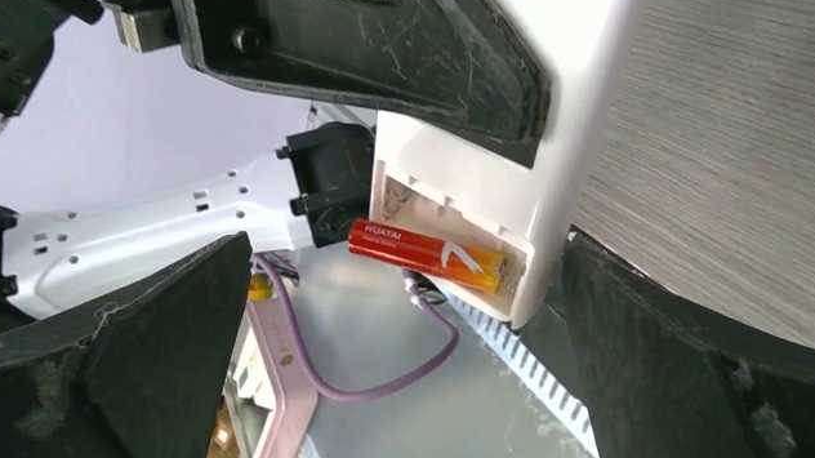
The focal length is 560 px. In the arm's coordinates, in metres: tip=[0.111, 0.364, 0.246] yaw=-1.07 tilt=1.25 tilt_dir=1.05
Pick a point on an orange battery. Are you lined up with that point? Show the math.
Orange battery: pixel (424, 254)
Going straight down, the gripper lands at: (799, 244)
Offset right in the image ~ 0.004 m
Offset up in the image ~ 0.000 m
Image right, in the arm's axes = (cos(yaw), sin(yaw)) = (cos(-1.07), sin(-1.07)) = (0.480, -0.877)
Image up, in the arm's axes = (-sin(yaw), cos(yaw)) = (0.877, 0.480)
Move = offset right * image right + offset up * image up = 0.004 * (0.480, -0.877) + 0.000 * (0.877, 0.480) = (0.002, -0.004) m
Goal = tip + move = (0.111, 0.364) + (0.002, -0.004) = (0.113, 0.360) m
Distance to move = sqrt(0.002**2 + (-0.004)**2) = 0.004 m
Lined up (within 0.02 m)? 0.004 < 0.02, so yes
